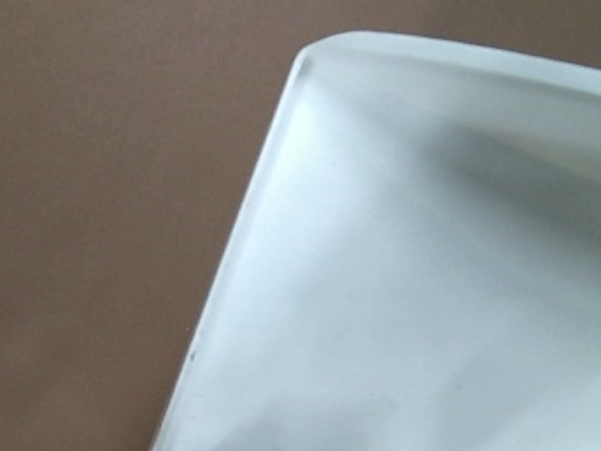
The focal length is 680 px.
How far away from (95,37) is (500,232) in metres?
0.26

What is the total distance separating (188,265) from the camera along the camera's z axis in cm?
37.9

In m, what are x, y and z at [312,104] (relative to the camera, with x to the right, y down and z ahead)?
(0.003, -0.030, 0.179)

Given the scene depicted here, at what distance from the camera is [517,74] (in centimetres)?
14.7

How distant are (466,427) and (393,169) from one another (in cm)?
7.5

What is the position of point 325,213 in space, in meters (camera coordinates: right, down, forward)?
(0.006, -0.003, 0.182)

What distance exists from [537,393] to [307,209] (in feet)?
0.28

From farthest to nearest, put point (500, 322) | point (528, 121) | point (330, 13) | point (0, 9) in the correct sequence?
point (330, 13) > point (0, 9) > point (500, 322) > point (528, 121)

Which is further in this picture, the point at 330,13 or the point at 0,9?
the point at 330,13

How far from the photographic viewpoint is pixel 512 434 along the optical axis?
0.20 m

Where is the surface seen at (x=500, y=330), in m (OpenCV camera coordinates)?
(0.055, 0.030, 0.195)

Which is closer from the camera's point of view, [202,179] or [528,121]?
[528,121]

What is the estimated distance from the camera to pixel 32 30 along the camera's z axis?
1.189 feet

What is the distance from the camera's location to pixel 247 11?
0.38 m

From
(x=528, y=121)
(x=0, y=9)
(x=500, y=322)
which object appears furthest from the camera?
(x=0, y=9)

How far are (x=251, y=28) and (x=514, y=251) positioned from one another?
237 millimetres

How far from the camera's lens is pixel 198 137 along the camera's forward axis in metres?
0.38

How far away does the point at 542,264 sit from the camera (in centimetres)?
19.8

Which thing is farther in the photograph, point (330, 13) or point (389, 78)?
point (330, 13)

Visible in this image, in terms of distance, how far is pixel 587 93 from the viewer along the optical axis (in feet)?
0.47

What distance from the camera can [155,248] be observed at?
37.6 centimetres

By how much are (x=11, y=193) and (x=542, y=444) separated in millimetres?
291

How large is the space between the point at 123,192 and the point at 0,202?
0.07 metres
